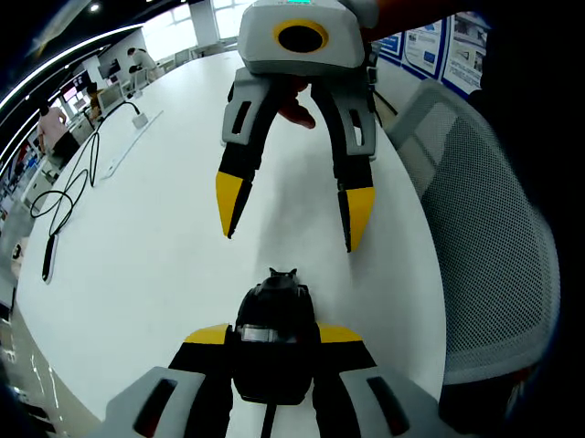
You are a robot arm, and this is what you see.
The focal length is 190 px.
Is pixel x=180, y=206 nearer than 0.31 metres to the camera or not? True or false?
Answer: True.
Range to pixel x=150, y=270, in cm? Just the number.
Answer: 19.2
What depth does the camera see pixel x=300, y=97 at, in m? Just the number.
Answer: 0.377
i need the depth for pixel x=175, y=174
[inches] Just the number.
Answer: 10.5
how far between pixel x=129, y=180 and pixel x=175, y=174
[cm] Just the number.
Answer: 12.3
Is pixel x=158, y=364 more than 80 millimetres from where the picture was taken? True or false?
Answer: True.
